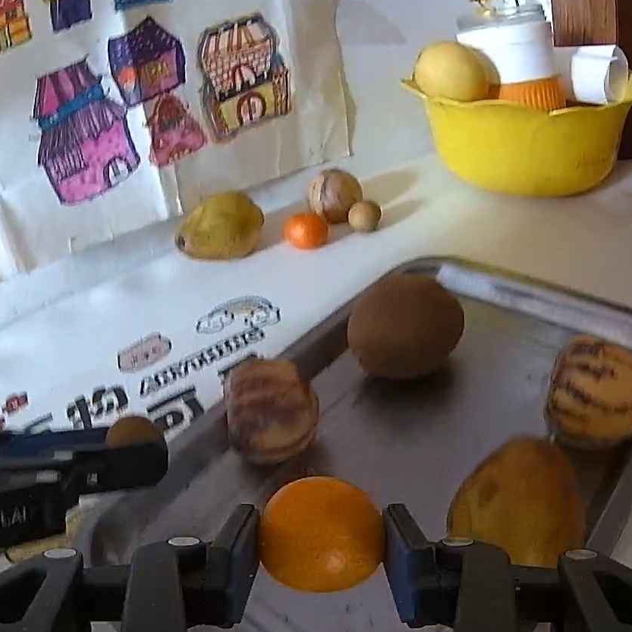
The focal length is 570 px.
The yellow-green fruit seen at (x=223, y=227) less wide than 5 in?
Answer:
yes
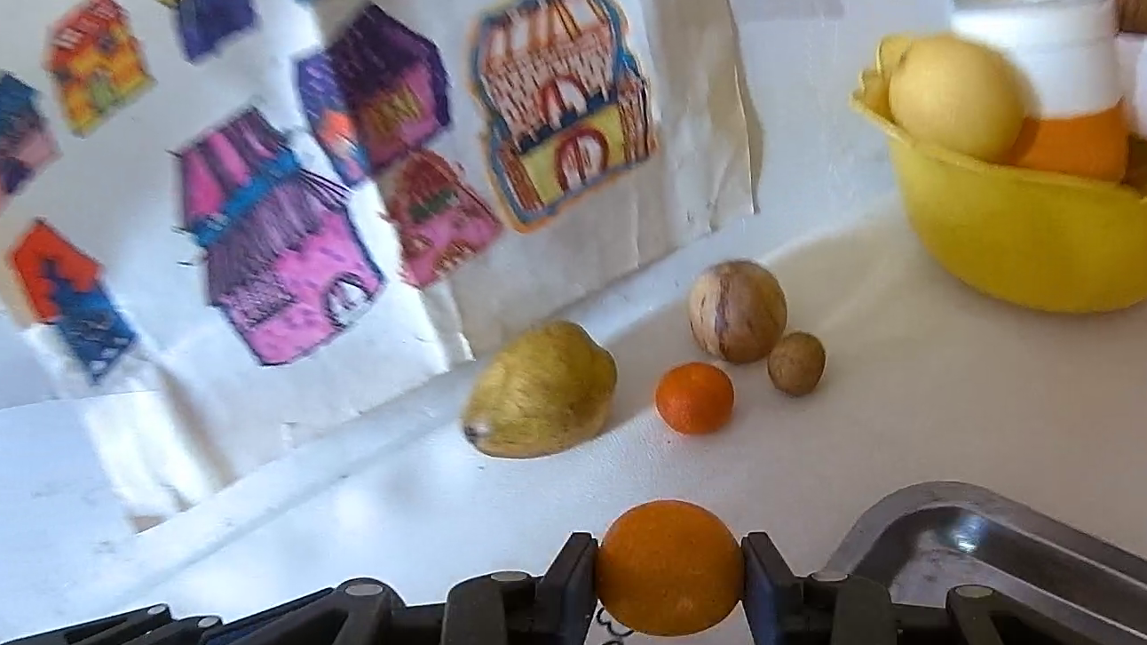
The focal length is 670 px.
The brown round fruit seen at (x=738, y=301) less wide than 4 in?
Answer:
yes
